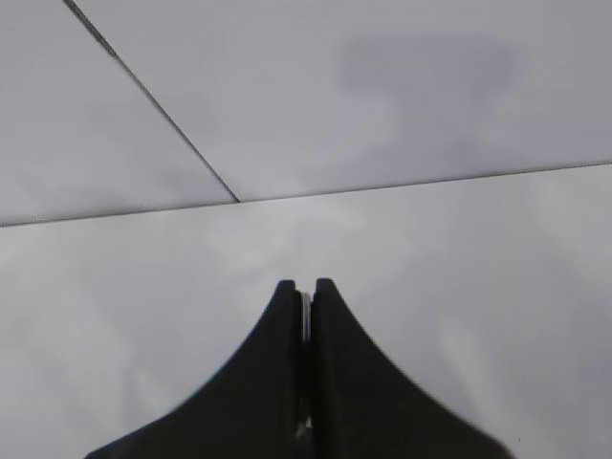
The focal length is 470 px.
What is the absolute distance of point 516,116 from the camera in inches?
11.09

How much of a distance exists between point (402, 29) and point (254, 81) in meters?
0.084

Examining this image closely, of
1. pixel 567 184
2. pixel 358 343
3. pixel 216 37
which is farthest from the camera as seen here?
pixel 567 184

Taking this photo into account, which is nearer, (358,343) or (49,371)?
(358,343)

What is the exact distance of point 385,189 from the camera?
0.366 m

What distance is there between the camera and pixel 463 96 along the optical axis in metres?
0.266

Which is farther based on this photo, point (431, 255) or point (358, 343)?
point (431, 255)

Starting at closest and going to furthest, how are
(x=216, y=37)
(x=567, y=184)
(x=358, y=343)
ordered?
1. (x=358, y=343)
2. (x=216, y=37)
3. (x=567, y=184)

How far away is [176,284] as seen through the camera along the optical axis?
1.262ft

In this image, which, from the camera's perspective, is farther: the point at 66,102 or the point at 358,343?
the point at 66,102

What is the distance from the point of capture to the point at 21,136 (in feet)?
1.071

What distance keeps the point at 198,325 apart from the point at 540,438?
23.4cm

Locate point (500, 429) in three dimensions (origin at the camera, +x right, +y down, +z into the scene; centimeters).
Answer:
(10.4, 11.8, 25.6)

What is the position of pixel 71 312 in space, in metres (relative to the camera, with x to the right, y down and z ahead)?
(-0.203, 0.086, 0.406)

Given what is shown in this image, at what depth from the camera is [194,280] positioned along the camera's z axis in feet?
1.251

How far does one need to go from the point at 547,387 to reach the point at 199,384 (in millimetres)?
220

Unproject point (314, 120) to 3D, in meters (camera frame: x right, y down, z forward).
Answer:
(0.004, -0.058, 0.292)

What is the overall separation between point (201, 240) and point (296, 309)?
0.317 metres

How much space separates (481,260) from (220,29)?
0.214 meters

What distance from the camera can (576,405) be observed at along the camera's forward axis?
25.1 cm

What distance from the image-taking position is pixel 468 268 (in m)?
0.311

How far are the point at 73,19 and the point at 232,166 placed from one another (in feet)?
0.490

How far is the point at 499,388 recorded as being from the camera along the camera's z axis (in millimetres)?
267
